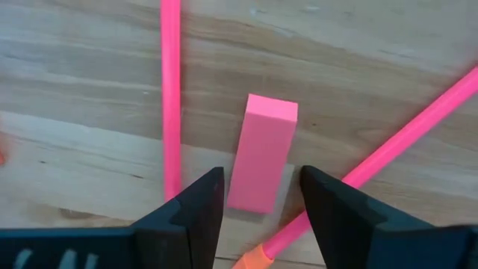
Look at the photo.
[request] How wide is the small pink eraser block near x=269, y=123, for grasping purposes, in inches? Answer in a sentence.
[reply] A gripper closing on the small pink eraser block near x=269, y=123 needs an opening of about 0.8 inches.
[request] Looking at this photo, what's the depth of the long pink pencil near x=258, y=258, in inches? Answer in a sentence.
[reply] Relative to the camera, the long pink pencil near x=258, y=258 sits at a depth of 4.4 inches.
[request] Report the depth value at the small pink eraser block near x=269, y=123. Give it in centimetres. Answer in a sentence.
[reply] The z-distance from the camera to the small pink eraser block near x=269, y=123 is 9.1 centimetres.
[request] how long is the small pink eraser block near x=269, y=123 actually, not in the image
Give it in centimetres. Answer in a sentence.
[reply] Along its longest axis, the small pink eraser block near x=269, y=123 measures 5.0 centimetres.
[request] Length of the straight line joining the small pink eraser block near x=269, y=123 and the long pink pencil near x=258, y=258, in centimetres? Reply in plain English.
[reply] Straight-line distance, the small pink eraser block near x=269, y=123 to the long pink pencil near x=258, y=258: 6.5 centimetres.
